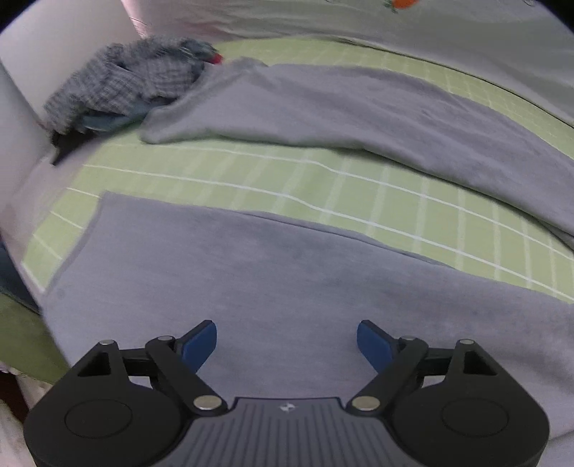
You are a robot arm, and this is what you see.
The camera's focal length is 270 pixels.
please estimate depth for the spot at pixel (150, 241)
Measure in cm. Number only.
22.9
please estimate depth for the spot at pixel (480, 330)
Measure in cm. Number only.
15.2
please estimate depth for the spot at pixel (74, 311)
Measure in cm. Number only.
20.0
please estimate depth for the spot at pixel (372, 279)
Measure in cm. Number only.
18.7
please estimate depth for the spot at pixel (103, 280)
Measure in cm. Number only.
21.0
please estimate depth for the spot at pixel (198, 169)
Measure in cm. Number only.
27.1
